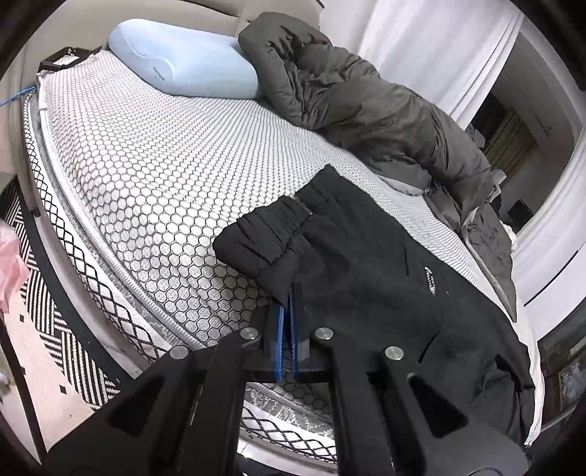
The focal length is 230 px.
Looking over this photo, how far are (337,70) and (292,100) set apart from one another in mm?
216

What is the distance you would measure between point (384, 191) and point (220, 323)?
558 mm

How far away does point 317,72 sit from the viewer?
59.4 cm

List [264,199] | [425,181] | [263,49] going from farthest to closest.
[425,181], [263,49], [264,199]

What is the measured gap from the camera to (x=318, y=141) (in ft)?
1.914

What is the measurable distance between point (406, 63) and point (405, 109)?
53.24 inches

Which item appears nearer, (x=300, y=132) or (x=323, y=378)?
(x=323, y=378)

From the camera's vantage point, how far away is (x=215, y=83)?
0.434m

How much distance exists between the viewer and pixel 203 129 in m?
0.333

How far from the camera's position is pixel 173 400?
4.3 centimetres

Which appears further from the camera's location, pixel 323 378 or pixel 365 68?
pixel 365 68

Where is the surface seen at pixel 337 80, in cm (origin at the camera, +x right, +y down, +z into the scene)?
(15.4, -47.7, 58.1)

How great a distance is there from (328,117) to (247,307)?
606 millimetres

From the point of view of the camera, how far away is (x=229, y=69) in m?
0.453

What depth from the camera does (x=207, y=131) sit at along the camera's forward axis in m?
0.335

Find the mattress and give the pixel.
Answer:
(154,154)

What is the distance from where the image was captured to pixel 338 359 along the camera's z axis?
62 millimetres

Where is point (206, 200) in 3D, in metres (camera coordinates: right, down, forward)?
(-0.088, -0.034, 0.230)
